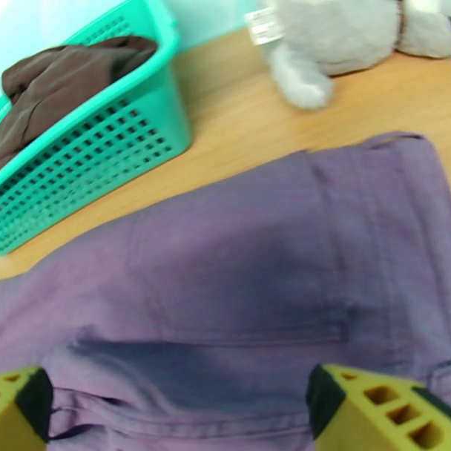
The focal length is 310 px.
(1) Getting the grey plush toy at column 332, row 36 to the purple fabric at column 179, row 325 means moving it which way on screen, right or left?
Solution: left
(2) Can you tell me if the cloth at column 52, row 81 is right or left of the grey plush toy at column 332, row 36 in this shot?
Solution: left
(3) If you start at the grey plush toy at column 332, row 36 and move toward the purple fabric at column 179, row 325 in the picture, do you go down or up?
Solution: down
(4) When the purple fabric at column 179, row 325 is moved to the cloth at column 52, row 81, is the motion up or down in the image?
Solution: up
